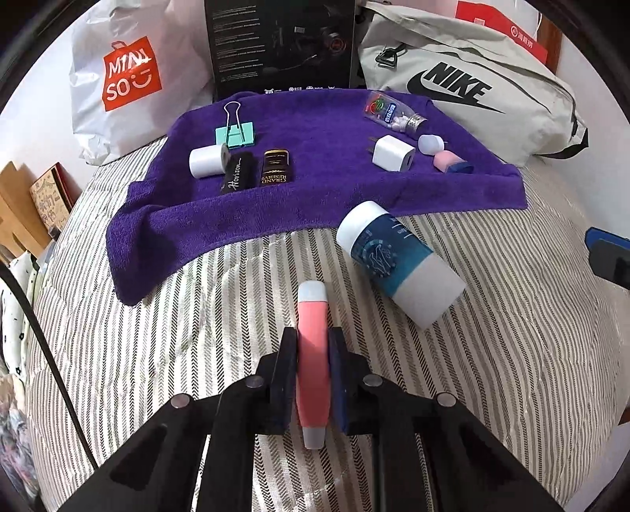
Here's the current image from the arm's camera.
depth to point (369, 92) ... 248 mm.
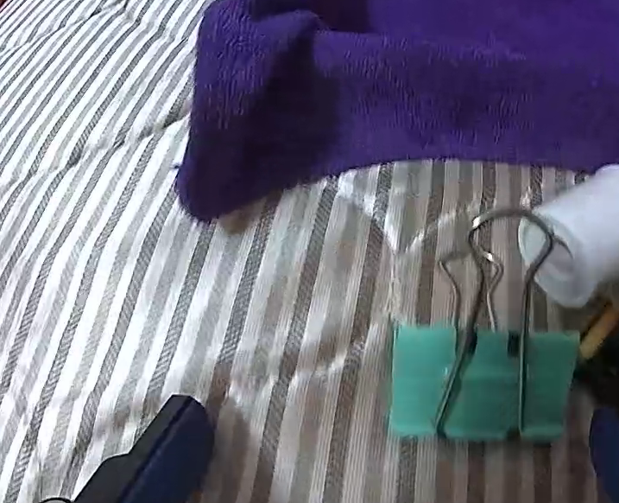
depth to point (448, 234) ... 145 mm.
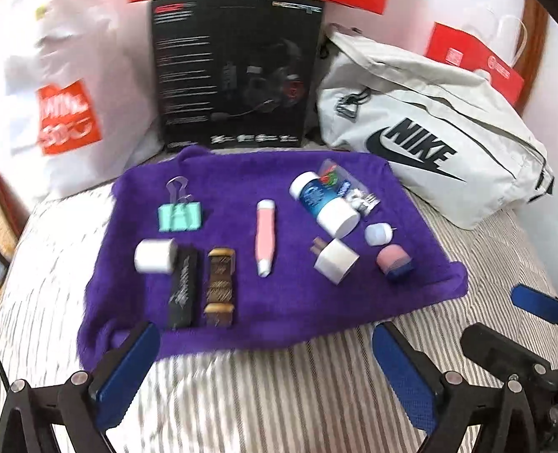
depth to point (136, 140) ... 292 mm.
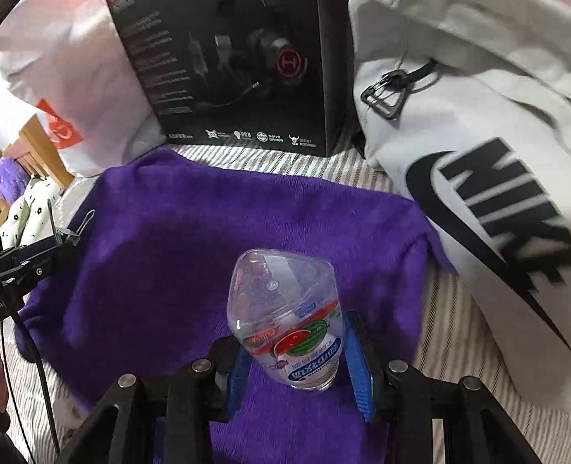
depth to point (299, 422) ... 116 mm.
